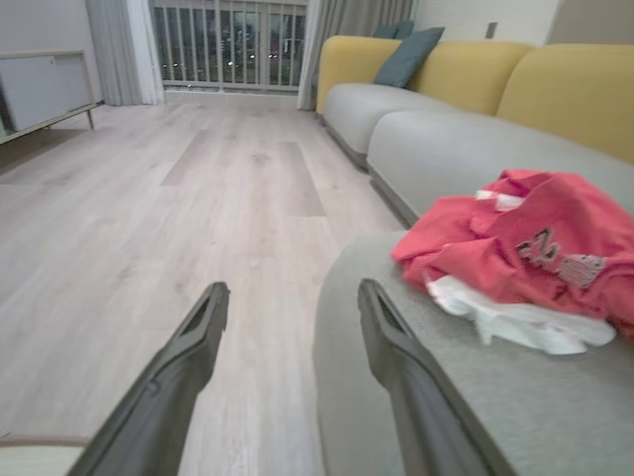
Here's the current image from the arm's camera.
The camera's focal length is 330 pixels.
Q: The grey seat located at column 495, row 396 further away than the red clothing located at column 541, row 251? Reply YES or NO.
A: NO
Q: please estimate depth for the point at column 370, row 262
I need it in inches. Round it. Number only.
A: 17
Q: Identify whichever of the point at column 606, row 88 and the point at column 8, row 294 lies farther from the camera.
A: point at column 606, row 88
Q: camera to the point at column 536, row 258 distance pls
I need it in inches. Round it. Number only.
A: 12
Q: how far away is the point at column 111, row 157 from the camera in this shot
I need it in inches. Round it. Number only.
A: 72
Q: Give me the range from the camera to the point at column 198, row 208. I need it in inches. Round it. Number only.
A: 53
